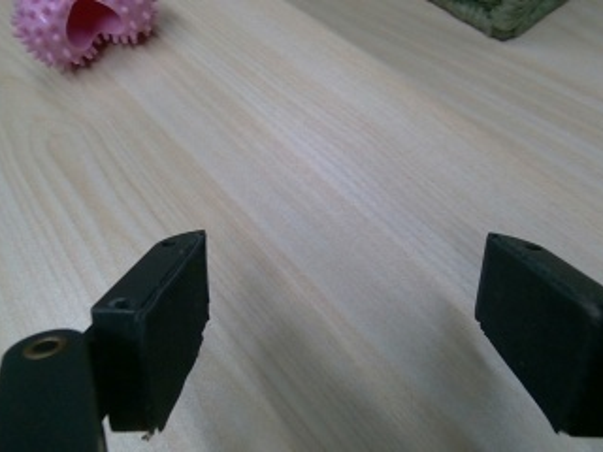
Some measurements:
How far is pixel (547, 336) from the toy at (85, 29)? Answer in m. -> 0.202
camera-to-pixel (80, 145) minus camera-to-pixel (87, 319)? Answer in m. -> 0.034
Camera-to-toy at (85, 29) range? Answer in m. -> 0.177
Range to pixel (547, 336)? Answer in m. -> 0.071
depth from camera for pixel (291, 339)
Answer in m. -> 0.119
How far is pixel (87, 319) from pixel (291, 339)? Answer in m. -> 0.065
From where this photo was taken, how far away is pixel (279, 324)? Answer in m. -> 0.121
